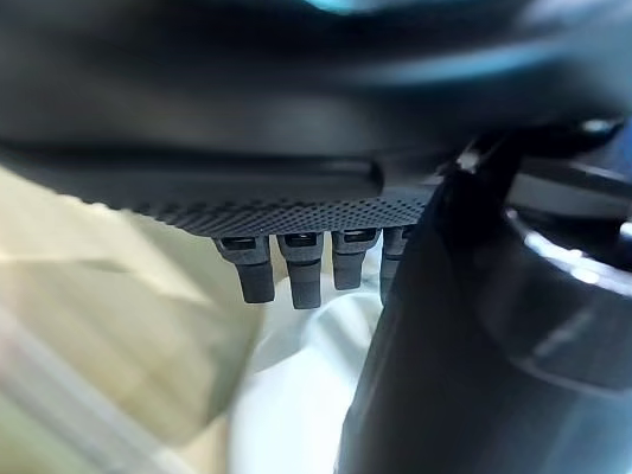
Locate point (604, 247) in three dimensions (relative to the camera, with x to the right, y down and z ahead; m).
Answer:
(0.046, 0.002, 0.054)

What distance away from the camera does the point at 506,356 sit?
0.193 ft

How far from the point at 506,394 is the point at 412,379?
0.059 feet

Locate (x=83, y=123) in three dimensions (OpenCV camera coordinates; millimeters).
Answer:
(-33, -16, 55)

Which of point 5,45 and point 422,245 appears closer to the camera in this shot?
point 5,45

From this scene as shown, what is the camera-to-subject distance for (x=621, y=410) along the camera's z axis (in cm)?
5.6

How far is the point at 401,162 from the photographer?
0.062m

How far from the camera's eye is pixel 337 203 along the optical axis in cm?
7.9

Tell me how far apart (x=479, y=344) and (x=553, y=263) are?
0.018 meters

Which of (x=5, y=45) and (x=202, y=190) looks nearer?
(x=5, y=45)

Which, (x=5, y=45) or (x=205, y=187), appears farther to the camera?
(x=205, y=187)

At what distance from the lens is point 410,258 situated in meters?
0.071

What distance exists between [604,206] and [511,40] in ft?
0.098

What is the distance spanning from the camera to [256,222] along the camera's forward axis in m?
0.091

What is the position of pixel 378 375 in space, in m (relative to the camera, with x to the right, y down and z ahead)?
(0.014, 0.031, 0.079)

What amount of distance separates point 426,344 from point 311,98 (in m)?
0.049

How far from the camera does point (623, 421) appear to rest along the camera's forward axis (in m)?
0.057

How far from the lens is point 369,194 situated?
0.070 m

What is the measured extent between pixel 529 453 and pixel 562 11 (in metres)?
0.069

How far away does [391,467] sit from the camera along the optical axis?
75 millimetres
